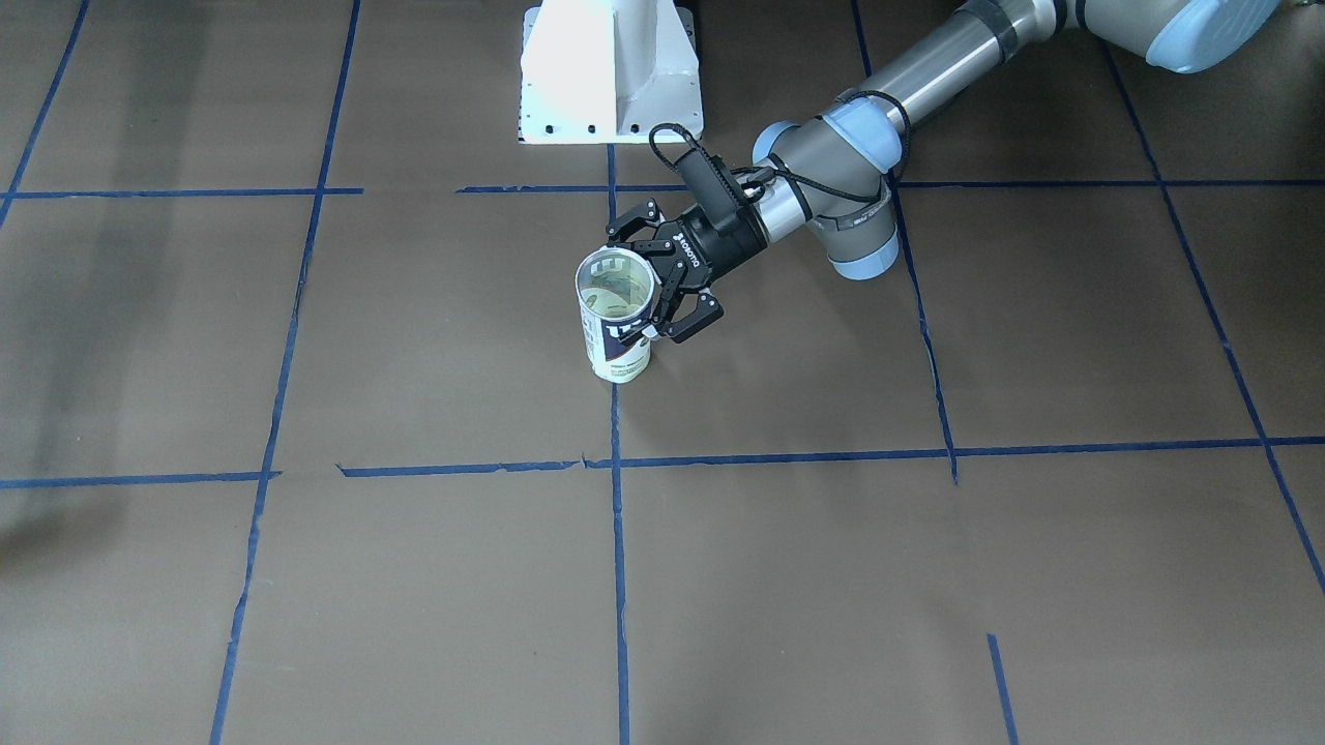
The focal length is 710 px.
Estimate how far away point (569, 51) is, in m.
0.993
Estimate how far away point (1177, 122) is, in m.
1.086
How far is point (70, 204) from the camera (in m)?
0.940
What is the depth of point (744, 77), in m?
1.091
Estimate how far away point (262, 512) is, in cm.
79.2
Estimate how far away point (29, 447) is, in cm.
81.0
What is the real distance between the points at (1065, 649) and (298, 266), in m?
1.016
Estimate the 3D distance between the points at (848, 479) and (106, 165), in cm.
106.3
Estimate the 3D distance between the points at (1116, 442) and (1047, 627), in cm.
25.6
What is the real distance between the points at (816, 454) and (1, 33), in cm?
132.5
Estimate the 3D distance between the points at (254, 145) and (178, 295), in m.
0.248
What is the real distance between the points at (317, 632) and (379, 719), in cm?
11.4
